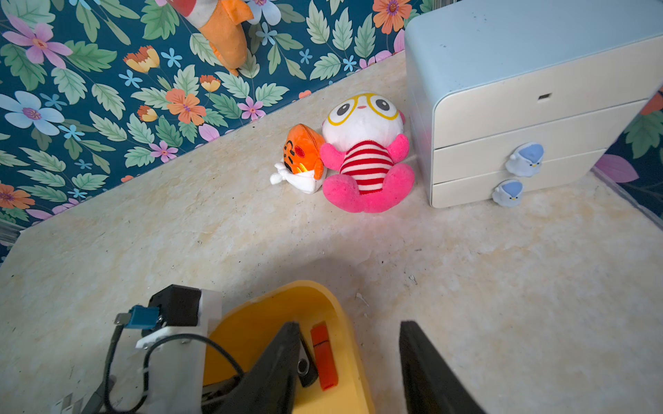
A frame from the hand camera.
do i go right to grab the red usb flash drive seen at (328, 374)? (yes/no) no
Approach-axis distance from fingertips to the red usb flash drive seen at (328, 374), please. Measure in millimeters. roughly 79 mm
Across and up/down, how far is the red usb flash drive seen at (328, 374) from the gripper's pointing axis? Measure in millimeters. left by 13 mm, down by 169 mm
